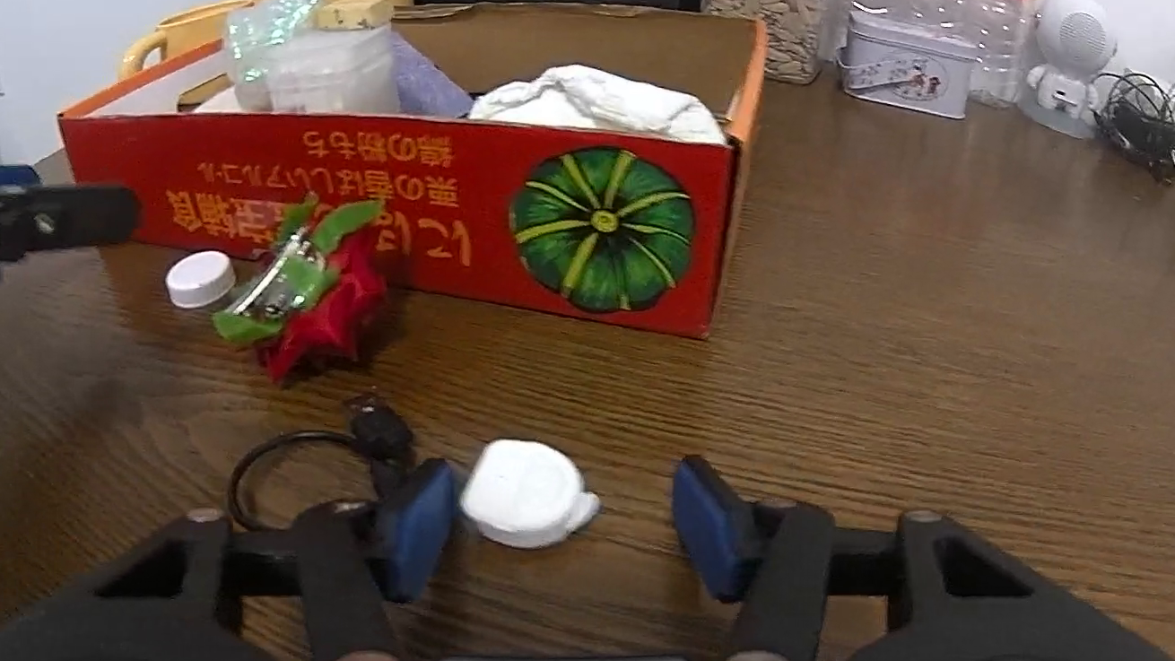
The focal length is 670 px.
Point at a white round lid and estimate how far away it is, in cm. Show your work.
Location: (526, 492)
Endpoints: (471, 471), (588, 523)
Size in the image = sqrt((588 - 471)**2 + (523 - 471)**2) = 128 px
Physical size ~ 3.2 cm
Depth = focal length * physical size / size in the image = 670 * 3.2 / 128 = 16.8 cm
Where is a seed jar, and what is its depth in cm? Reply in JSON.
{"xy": [761, 2], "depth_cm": 47.1}
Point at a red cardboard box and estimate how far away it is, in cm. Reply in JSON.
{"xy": [403, 217], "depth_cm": 22.9}
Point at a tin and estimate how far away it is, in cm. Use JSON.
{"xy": [909, 69], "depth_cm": 44.8}
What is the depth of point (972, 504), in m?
0.162
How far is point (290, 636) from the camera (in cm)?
13.1
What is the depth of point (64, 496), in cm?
16.2
